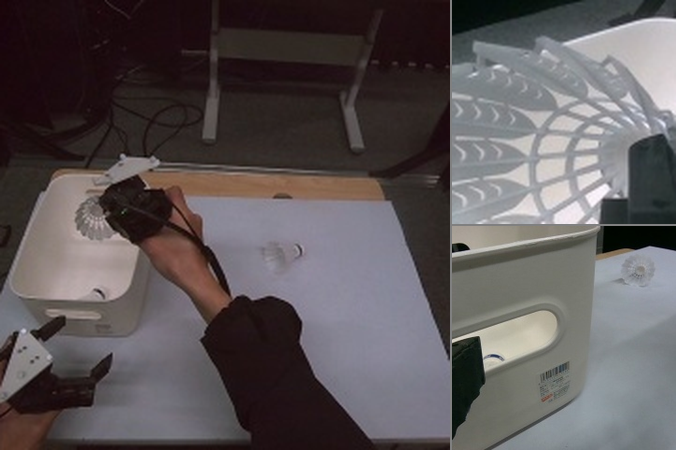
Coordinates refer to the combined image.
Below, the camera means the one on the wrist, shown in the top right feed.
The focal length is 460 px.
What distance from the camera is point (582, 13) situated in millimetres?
1532

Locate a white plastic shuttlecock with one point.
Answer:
(507, 172)

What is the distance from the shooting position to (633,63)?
295 millimetres

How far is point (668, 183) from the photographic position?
0.282ft

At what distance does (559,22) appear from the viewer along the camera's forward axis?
1499 millimetres

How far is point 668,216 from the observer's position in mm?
75

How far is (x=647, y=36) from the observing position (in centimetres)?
28.4

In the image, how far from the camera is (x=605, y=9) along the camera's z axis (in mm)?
1552

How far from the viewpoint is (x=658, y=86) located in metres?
0.313
